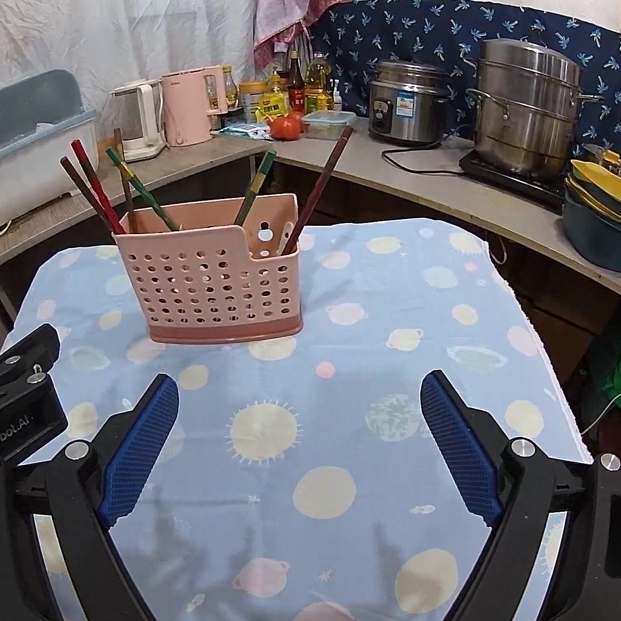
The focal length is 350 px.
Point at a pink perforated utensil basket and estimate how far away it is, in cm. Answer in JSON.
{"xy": [207, 283], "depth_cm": 33.9}
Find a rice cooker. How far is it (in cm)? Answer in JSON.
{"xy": [411, 110], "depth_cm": 85.9}
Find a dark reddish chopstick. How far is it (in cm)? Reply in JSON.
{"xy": [113, 225], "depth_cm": 29.7}
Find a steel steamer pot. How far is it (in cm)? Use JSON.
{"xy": [528, 95], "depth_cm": 53.8}
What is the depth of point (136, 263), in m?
0.323
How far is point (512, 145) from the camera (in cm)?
63.5
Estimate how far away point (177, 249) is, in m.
0.311
